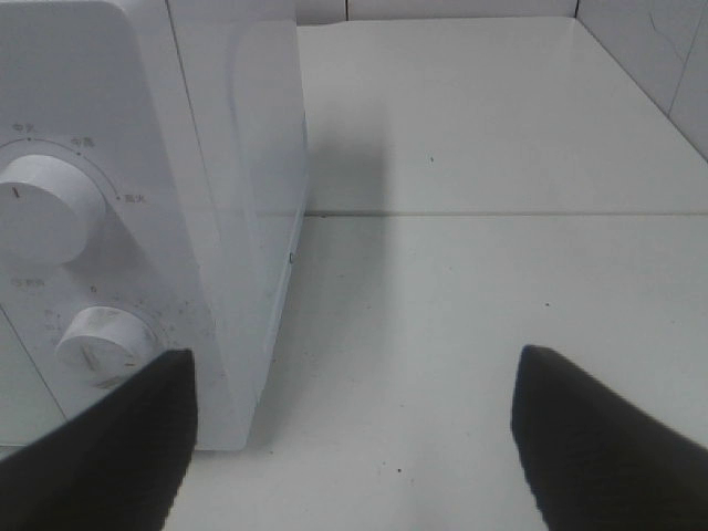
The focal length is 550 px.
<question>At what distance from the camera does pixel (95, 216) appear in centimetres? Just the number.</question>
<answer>20.2</answer>
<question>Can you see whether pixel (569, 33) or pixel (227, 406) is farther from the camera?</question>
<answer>pixel (569, 33)</answer>
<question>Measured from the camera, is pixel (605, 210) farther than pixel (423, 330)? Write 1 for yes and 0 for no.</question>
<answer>1</answer>
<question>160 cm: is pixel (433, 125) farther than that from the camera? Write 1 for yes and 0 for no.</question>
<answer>0</answer>
